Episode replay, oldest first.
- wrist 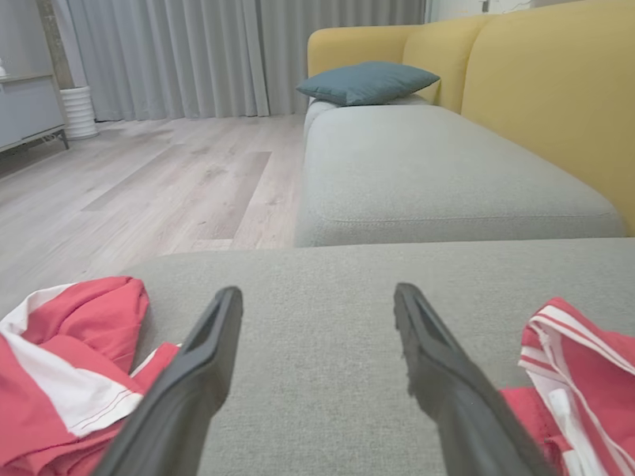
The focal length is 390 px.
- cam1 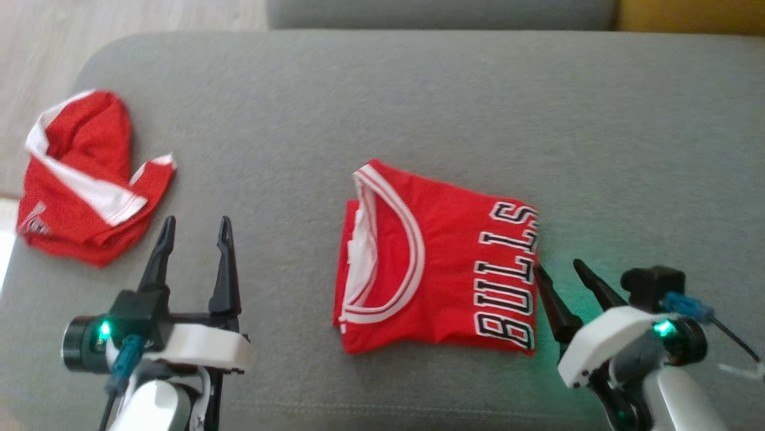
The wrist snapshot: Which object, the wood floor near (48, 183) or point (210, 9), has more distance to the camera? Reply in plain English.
In terms of distance to the camera, between the wood floor near (48, 183) and point (210, 9) the larger belongs to point (210, 9).
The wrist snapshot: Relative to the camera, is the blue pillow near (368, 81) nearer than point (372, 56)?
yes
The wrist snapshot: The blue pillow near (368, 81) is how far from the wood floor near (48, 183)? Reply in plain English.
The direct distance between the wood floor near (48, 183) and the blue pillow near (368, 81) works out to 1.73 m.
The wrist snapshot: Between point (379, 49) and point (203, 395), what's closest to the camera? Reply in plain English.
Between point (379, 49) and point (203, 395), the one more in the foreground is point (203, 395).
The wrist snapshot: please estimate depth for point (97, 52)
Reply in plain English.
The estimated depth of point (97, 52) from the camera is 3.53 m.
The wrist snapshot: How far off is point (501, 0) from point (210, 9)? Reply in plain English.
The distance from point (210, 9) to point (501, 0) is 2.45 m.
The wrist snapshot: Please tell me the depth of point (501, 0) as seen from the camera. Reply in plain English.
Point (501, 0) lies at roughly 1.92 m from the camera.
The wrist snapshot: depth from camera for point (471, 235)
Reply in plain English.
As far as I can tell, point (471, 235) is 0.63 m from the camera.
